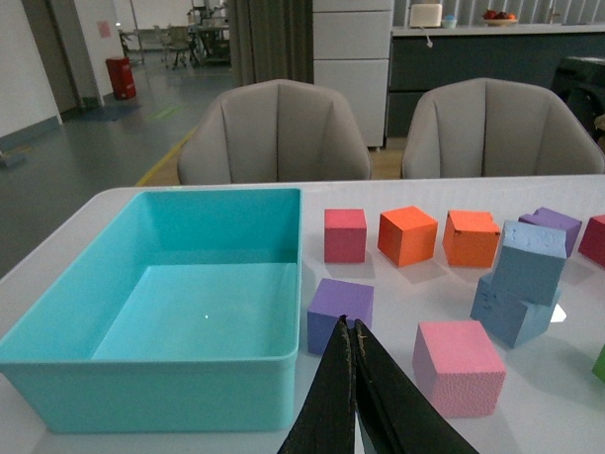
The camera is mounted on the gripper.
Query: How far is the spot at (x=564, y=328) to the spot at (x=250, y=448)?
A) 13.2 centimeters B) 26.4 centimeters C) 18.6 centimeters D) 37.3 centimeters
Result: D
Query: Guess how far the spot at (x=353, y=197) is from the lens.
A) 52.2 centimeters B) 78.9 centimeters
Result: B
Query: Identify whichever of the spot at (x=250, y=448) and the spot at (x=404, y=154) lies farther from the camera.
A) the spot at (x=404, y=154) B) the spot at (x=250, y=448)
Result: A
